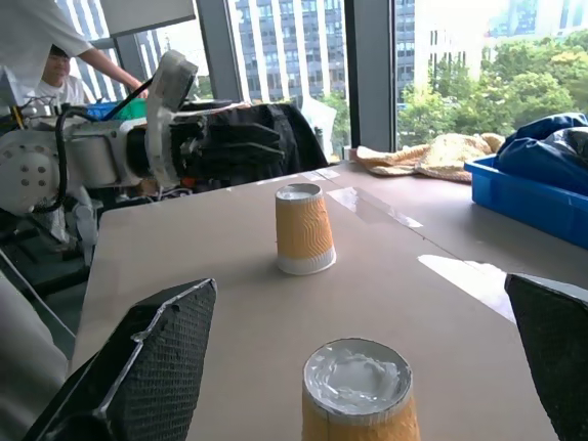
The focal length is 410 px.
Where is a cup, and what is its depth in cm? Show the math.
Location: (305, 248)
Edges: (303, 183), (307, 273)
Span in pixels = √((307 - 303)² + (273 - 183)²) = 90 px
Real span ≈ 10.2 cm
Depth = focal length × real span / span in pixels = 410 × 10.2 / 90 = 46.5 cm
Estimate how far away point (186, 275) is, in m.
0.476
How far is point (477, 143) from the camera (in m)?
0.736
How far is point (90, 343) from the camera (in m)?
0.374
